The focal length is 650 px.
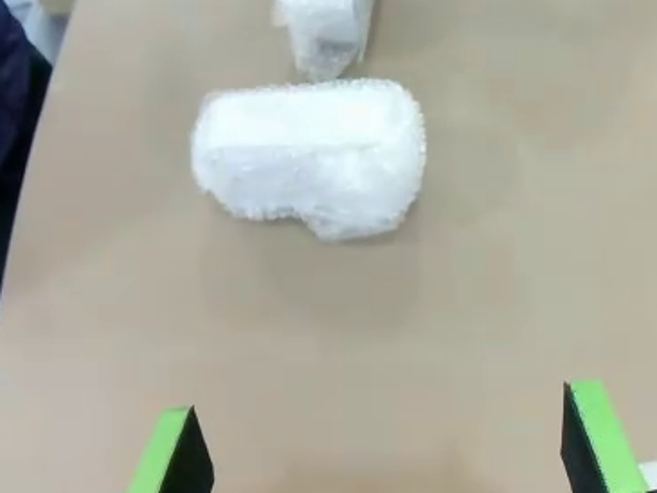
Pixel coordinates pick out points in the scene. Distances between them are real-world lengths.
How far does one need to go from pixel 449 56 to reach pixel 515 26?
0.065 metres

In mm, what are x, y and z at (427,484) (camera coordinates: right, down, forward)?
(63, 156, 406)

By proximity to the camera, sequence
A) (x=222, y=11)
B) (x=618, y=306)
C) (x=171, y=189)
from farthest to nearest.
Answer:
1. (x=222, y=11)
2. (x=171, y=189)
3. (x=618, y=306)

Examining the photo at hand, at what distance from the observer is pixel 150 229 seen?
494mm

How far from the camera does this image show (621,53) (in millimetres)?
485

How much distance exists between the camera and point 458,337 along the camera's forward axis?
1.425ft

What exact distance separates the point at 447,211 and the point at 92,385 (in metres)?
0.291

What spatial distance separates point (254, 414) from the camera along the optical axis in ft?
1.435

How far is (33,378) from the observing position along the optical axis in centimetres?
46.9

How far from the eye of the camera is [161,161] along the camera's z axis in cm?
51.2

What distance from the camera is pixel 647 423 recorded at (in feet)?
1.296

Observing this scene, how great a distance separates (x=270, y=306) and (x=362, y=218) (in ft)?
0.315

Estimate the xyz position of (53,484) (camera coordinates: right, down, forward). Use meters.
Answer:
(-0.208, 0.178, 0.440)

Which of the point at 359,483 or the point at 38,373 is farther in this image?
the point at 38,373

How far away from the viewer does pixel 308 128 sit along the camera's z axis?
0.406 meters

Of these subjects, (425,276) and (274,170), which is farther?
(425,276)

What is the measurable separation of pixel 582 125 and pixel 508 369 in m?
0.197

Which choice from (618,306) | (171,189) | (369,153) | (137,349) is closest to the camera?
(369,153)

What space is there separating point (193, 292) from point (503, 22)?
1.079 feet

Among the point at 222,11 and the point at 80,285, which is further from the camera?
the point at 222,11

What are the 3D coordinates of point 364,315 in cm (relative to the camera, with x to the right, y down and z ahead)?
(2.4, 4.8, 44.9)

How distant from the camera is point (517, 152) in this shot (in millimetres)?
470

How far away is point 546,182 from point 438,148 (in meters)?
0.084
